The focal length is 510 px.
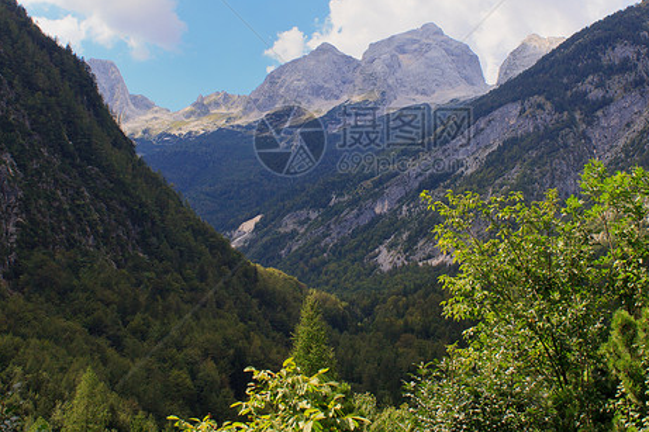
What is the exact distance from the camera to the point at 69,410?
2533 inches

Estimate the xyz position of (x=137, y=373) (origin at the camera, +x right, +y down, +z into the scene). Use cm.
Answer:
(-2844, 2354, 8677)

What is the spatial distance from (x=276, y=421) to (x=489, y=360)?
19.0 feet

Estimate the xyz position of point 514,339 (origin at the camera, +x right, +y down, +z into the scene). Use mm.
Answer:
(3726, 2302, 9992)

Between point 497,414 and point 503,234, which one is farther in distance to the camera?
point 503,234

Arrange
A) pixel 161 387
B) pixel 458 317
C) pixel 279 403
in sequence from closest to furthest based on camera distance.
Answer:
pixel 279 403
pixel 458 317
pixel 161 387

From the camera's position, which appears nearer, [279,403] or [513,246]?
[279,403]

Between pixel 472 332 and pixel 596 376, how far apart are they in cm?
279

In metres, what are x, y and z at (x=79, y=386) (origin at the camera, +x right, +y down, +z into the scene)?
(-27.67, 18.82, 64.94)

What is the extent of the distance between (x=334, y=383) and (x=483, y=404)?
3059mm

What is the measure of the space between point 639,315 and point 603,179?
291cm

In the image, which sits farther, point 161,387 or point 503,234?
point 161,387

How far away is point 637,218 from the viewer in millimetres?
10568

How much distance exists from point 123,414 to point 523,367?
6739cm

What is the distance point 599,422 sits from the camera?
8684mm

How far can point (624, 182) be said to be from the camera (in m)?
10.4

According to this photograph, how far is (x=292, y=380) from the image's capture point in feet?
20.9

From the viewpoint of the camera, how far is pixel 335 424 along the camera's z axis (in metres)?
6.49

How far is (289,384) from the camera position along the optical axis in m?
6.46

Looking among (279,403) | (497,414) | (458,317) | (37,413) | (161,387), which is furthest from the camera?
(161,387)

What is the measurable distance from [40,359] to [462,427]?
279ft

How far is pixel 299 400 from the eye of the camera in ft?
19.9

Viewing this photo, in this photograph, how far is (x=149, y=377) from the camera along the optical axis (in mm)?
86572
